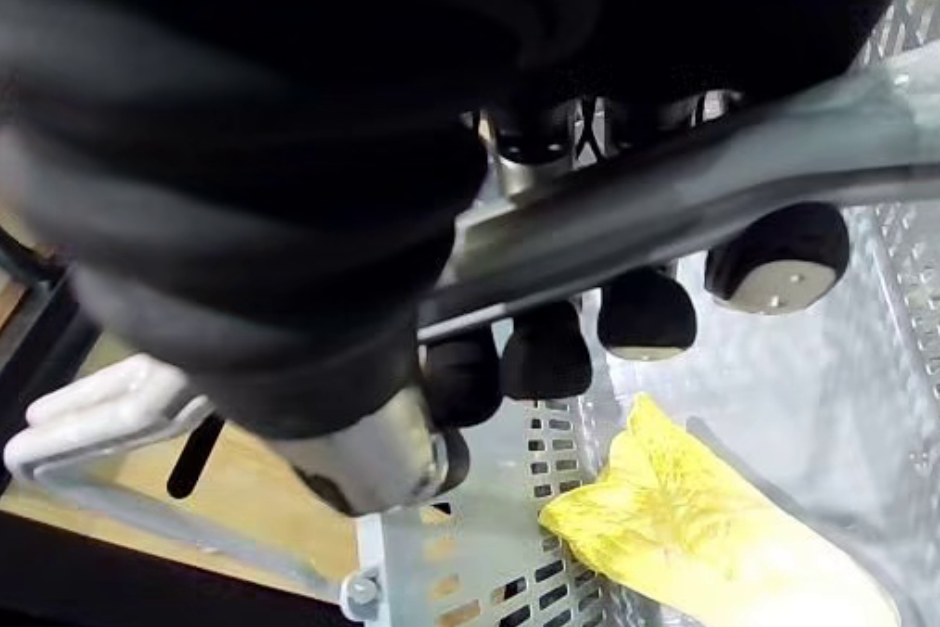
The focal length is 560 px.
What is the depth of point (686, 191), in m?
0.077
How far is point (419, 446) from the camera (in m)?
0.091
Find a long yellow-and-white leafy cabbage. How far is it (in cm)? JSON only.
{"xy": [736, 564], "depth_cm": 28.7}
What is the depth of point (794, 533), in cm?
28.3
